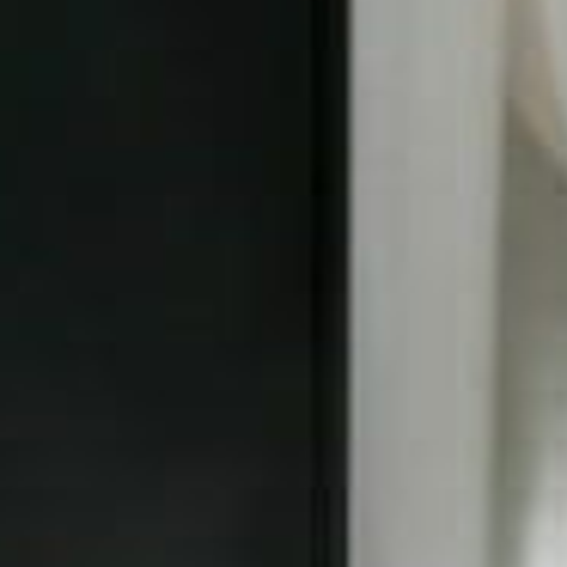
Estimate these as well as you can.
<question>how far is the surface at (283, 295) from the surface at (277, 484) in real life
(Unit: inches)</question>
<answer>Roughly 0.5 inches.</answer>
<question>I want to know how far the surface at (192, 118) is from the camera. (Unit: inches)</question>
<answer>Roughly 3.9 inches.</answer>
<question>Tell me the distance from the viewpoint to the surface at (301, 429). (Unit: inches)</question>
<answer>Roughly 4.2 inches.</answer>
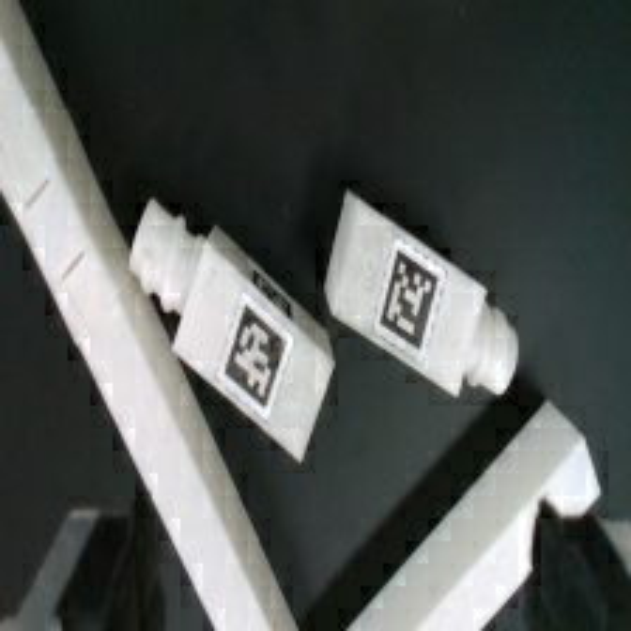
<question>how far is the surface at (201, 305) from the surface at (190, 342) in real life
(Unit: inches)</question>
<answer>Roughly 0.4 inches.</answer>
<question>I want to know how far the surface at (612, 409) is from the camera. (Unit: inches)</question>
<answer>Roughly 9.6 inches.</answer>
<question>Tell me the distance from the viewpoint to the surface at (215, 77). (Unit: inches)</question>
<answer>Roughly 8.0 inches.</answer>
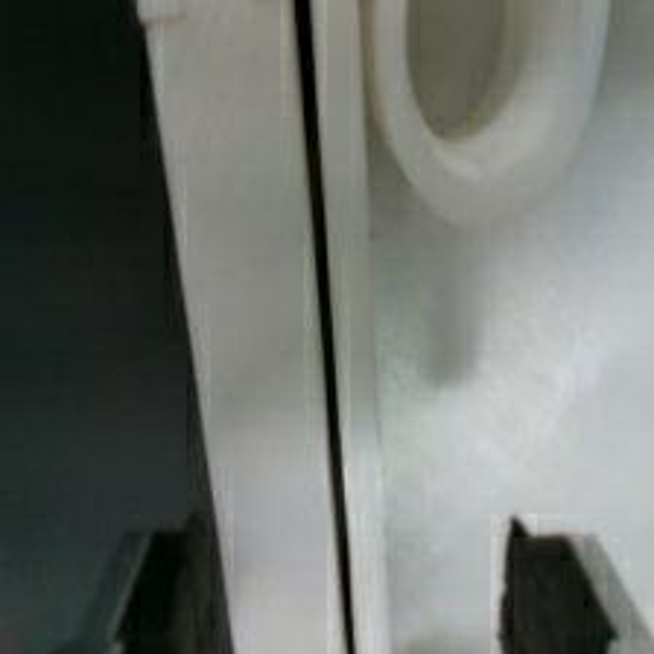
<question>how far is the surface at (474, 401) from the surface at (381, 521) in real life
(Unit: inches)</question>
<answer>Roughly 1.4 inches.</answer>
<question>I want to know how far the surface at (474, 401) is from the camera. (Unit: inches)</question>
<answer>Roughly 4.3 inches.</answer>
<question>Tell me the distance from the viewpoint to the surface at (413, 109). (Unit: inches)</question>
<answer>Roughly 2.7 inches.</answer>
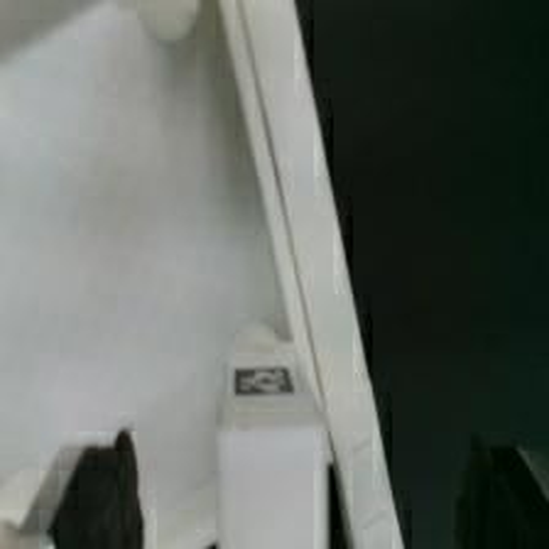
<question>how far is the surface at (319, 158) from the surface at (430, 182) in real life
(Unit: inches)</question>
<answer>Roughly 2.7 inches.</answer>
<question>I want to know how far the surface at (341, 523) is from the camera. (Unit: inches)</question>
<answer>Roughly 7.3 inches.</answer>
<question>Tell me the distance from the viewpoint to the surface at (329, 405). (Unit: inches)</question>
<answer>Roughly 6.8 inches.</answer>
